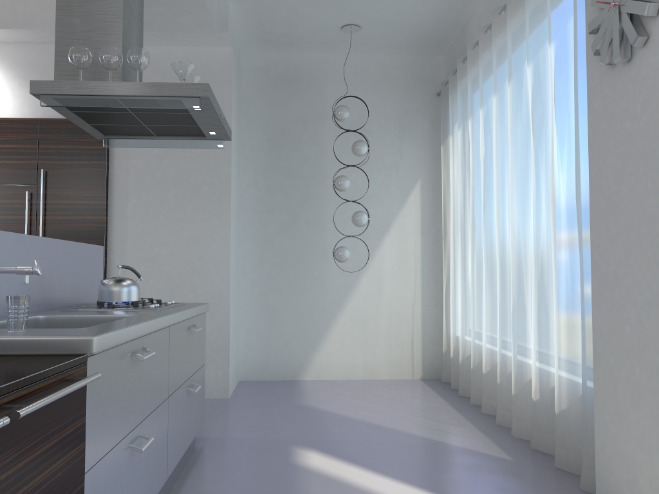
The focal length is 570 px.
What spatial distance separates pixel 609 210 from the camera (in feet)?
8.60

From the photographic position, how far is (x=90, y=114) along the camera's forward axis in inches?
131

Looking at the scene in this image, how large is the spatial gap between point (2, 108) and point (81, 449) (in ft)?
14.7

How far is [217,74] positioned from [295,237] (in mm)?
1817

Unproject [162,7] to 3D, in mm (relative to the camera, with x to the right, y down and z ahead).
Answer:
(-1310, -1881, 4478)

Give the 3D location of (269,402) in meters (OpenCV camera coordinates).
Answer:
(-0.52, 1.35, 4.93)

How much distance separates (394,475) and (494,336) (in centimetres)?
168

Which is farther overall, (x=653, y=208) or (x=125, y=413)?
(x=653, y=208)

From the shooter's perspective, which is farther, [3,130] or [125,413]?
[3,130]

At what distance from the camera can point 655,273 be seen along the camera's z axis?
2276mm

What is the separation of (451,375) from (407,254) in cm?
137

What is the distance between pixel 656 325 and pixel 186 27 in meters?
4.20

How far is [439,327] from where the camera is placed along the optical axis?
6.10 metres

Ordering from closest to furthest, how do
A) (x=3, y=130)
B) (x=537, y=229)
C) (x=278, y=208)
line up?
(x=537, y=229)
(x=3, y=130)
(x=278, y=208)

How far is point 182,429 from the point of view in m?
3.17

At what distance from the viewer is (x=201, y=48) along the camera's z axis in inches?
207

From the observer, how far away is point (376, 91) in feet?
20.3

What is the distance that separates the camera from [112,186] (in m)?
5.15

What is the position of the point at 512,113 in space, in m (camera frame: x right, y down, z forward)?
(1.26, -0.92, 3.94)

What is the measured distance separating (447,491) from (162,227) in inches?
134

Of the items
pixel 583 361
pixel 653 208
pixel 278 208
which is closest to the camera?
pixel 653 208

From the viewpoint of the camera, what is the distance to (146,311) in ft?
9.88

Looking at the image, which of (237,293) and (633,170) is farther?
(237,293)
